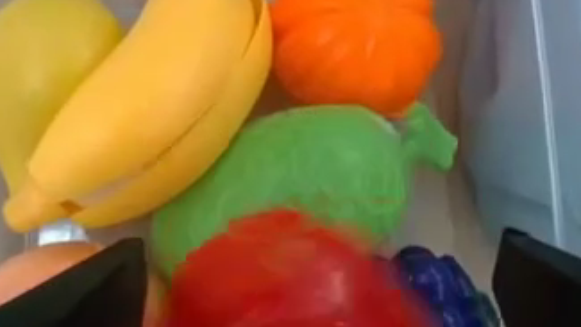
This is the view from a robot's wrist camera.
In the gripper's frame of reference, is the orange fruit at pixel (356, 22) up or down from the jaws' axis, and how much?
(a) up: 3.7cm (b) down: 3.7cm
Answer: (a) up: 3.7cm
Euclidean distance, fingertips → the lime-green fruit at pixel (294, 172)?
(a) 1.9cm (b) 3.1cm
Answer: (b) 3.1cm
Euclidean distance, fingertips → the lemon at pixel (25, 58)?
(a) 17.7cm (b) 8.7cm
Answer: (b) 8.7cm
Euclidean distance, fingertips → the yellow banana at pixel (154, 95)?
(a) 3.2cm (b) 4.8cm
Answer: (b) 4.8cm
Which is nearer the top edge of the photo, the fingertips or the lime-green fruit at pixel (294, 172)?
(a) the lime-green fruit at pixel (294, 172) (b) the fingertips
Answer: (a) the lime-green fruit at pixel (294, 172)
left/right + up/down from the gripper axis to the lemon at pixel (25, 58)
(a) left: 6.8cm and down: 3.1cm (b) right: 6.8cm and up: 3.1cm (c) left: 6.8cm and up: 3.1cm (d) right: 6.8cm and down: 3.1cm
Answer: (c) left: 6.8cm and up: 3.1cm
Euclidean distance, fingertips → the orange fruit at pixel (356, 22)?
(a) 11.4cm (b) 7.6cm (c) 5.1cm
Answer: (b) 7.6cm
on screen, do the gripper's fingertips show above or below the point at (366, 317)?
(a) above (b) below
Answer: (a) above
